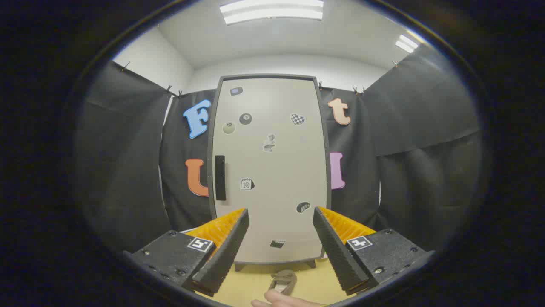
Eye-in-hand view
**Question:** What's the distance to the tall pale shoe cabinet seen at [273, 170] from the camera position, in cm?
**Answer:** Its depth is about 40.6 centimeters.

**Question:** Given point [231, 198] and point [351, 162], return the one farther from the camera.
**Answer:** Point [351, 162], by depth.

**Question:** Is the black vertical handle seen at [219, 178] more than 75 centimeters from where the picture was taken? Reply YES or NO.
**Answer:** NO

